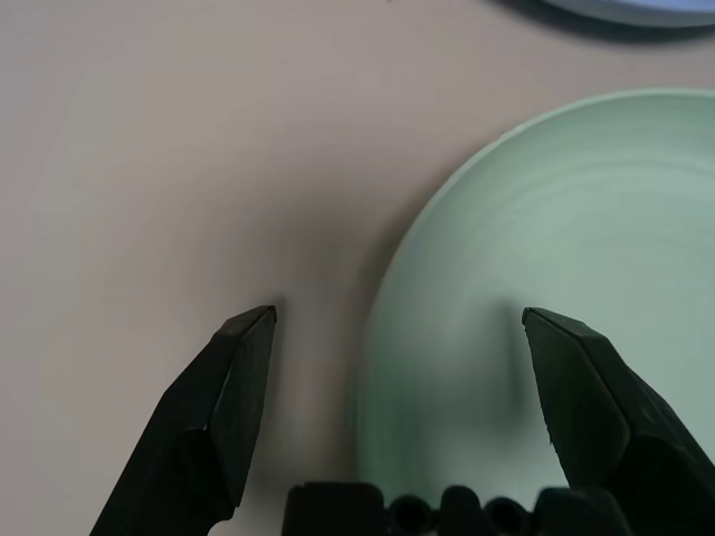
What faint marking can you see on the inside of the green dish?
Faint curved rings
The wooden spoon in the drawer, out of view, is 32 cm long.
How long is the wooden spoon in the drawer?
The wooden spoon in the drawer is 32 cm long.
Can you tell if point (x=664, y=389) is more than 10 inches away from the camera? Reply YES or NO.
NO
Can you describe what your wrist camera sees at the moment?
My two dark gripper fingers are spread apart above a pale, plain surface, with one of them over a light green, round dish. Part of a light blue object shows at the top right corner.
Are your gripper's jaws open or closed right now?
Open
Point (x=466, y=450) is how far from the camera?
About 5 inches
